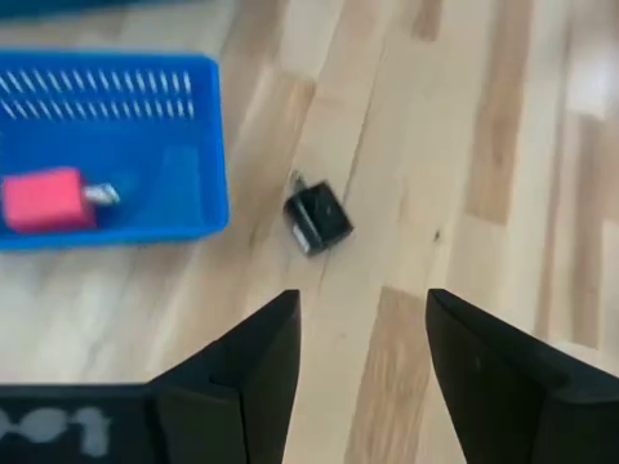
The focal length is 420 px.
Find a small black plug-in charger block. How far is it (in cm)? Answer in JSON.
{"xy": [315, 213], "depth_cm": 26.8}
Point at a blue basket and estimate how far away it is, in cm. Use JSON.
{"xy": [111, 115], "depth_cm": 28.3}
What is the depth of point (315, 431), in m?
0.262
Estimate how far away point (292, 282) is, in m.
0.286
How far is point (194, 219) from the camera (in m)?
0.281
